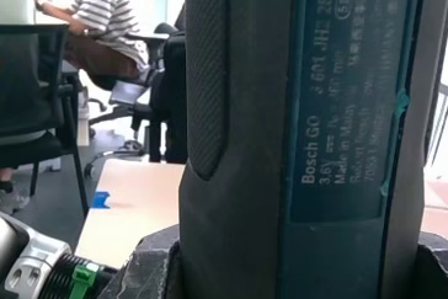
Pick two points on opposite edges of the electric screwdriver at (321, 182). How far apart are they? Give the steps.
Physical size ≈ 3.4 cm
Edges: (182, 180), (422, 185)
Size in pixels = √((422 − 182)² + (185 − 180)²) = 240 px
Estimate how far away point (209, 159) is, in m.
0.07
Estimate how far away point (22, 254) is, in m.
0.29
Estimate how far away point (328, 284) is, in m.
0.07
